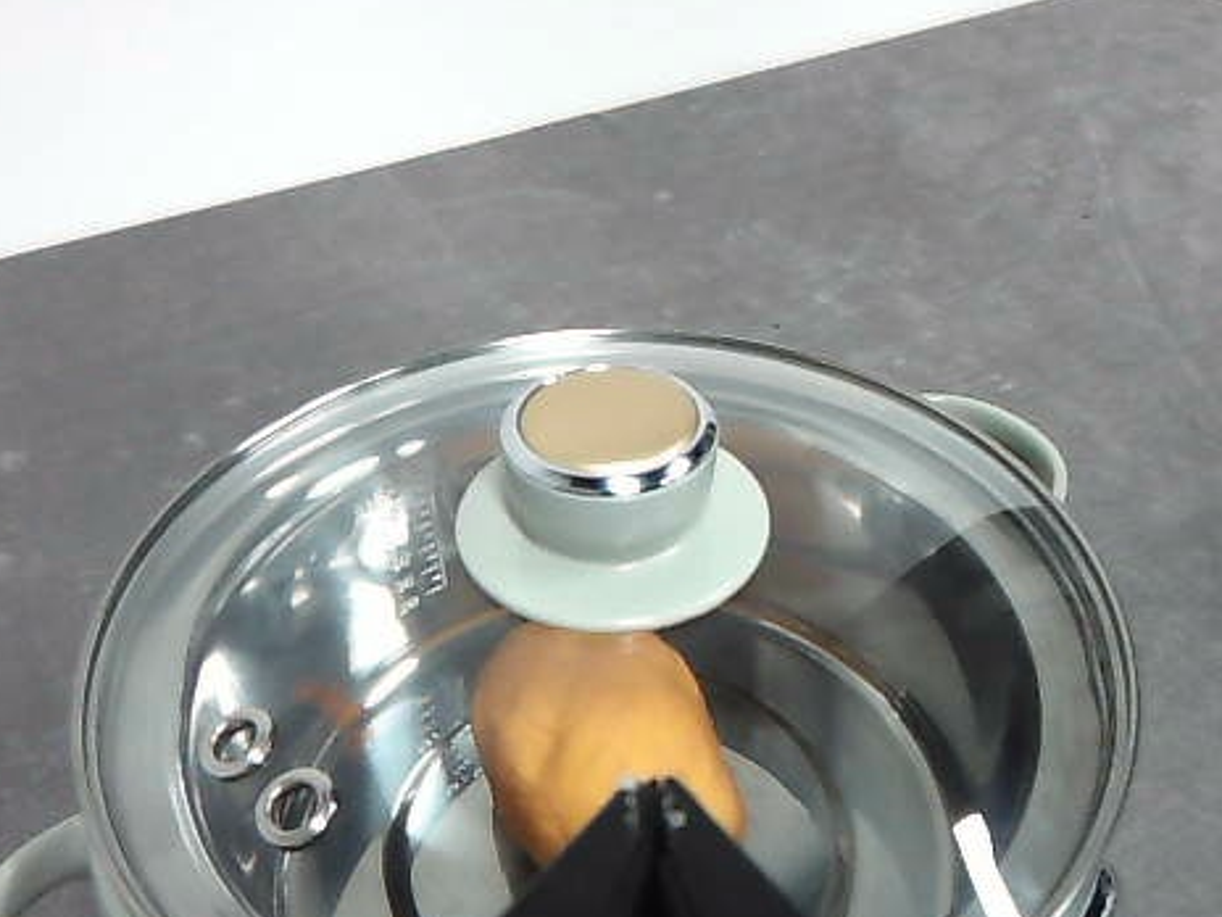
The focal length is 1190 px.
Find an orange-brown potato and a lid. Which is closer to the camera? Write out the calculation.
Orange-brown potato: pixel (583, 715), depth ~ 29.8 cm
Lid: pixel (915, 675), depth ~ 36.0 cm
Depths: 29.8 < 36.0
Answer: orange-brown potato
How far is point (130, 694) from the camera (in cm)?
27.5
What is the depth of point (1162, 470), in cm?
53.6
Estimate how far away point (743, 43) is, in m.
0.841
